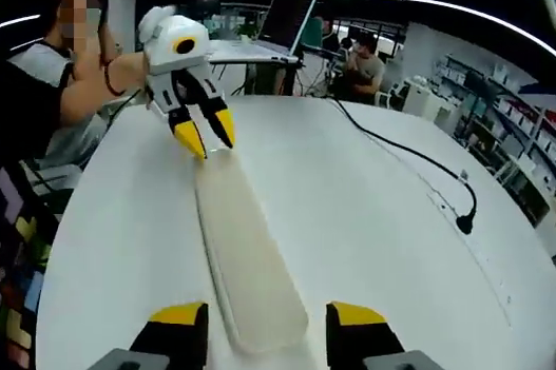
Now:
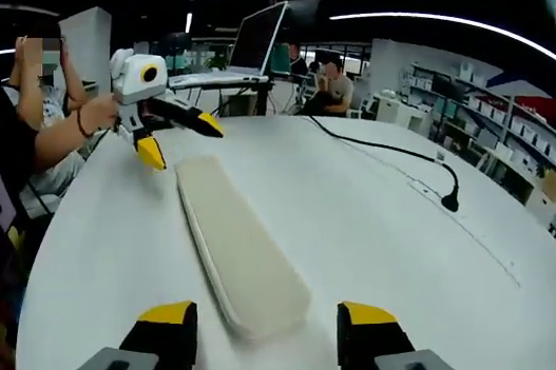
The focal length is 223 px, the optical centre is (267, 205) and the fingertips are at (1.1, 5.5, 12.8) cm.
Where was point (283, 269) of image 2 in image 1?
[284, 287]
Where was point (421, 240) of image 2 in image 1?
[427, 265]
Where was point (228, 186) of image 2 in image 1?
[245, 187]
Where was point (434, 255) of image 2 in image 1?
[436, 282]
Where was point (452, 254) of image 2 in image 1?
[453, 283]
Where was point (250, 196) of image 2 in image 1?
[267, 196]
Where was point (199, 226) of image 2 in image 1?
[210, 232]
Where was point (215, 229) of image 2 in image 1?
[224, 236]
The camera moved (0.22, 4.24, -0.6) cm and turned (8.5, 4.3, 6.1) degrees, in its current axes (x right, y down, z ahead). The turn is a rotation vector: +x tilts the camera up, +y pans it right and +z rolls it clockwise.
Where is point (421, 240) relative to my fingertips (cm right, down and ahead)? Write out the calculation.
Match in image 1: (427, 265)
Lens distortion: too large to triangulate
Depth ≈ 22.3 cm
Right of the camera ≈ 18.8 cm
Down from the camera ≈ 4.4 cm
From the fingertips = (right, down, depth) − fingertips = (18.8, 4.4, 22.3) − (1.1, 5.5, 12.8) = (17.7, -1.1, 9.5) cm
If I closed now, would that point be between the fingertips? no
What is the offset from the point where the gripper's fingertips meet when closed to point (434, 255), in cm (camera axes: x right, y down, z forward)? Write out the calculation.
Match in image 1: (436, 282)
Lens distortion: too large to triangulate
Depth ≈ 20.3 cm
Right of the camera ≈ 19.5 cm
Down from the camera ≈ 5.9 cm
From the fingertips = (right, down, depth) − fingertips = (19.5, 5.9, 20.3) − (1.1, 5.5, 12.8) = (18.4, 0.4, 7.5) cm
If I closed now, would that point be between the fingertips? no
